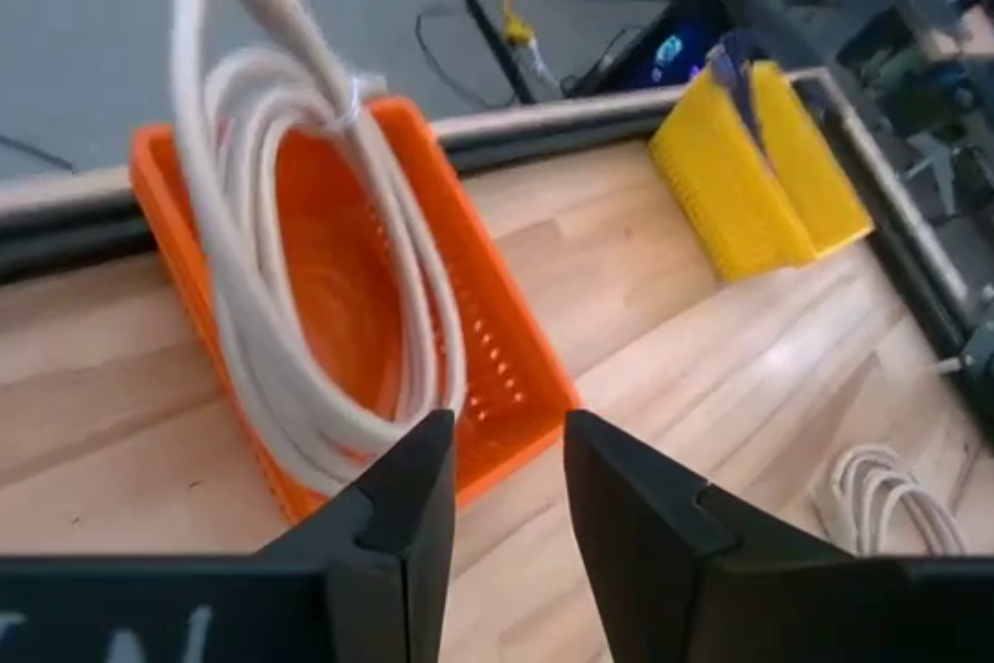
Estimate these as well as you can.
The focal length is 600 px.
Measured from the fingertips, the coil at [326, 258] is 18 cm away.
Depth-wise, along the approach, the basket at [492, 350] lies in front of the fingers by 14 cm.
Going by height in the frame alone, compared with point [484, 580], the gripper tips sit higher.
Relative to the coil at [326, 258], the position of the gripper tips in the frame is lower.
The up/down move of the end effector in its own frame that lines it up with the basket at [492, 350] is 4 cm down.
